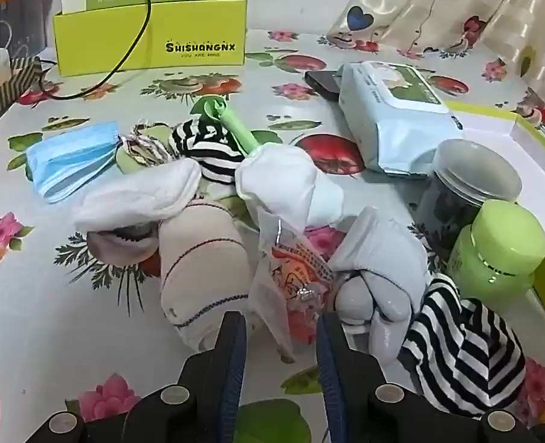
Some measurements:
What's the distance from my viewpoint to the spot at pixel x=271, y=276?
about 17.8 centimetres
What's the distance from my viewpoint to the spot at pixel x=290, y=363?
about 18.4 centimetres
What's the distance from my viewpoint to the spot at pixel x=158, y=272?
about 22.1 centimetres
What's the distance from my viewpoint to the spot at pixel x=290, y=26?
about 61.6 centimetres
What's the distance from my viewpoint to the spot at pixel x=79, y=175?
about 26.7 centimetres
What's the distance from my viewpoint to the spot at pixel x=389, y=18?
about 57.1 centimetres
